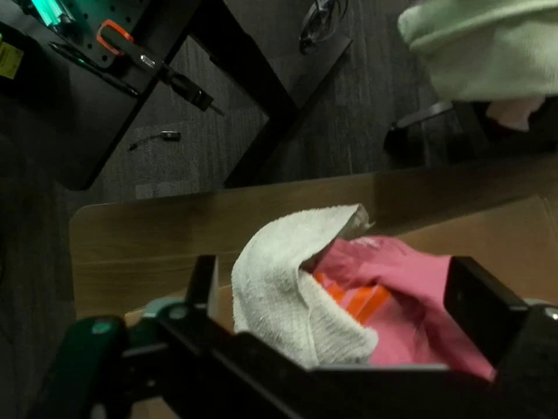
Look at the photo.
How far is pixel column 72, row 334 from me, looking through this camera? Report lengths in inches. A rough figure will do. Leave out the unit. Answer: 4
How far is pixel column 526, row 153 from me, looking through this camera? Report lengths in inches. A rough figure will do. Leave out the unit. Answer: 27
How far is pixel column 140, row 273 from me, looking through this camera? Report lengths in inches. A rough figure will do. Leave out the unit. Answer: 30
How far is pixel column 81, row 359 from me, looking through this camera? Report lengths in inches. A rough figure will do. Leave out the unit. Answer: 4
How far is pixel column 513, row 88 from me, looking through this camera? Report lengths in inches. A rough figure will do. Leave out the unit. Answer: 15
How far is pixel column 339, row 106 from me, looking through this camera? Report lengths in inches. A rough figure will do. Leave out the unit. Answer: 57
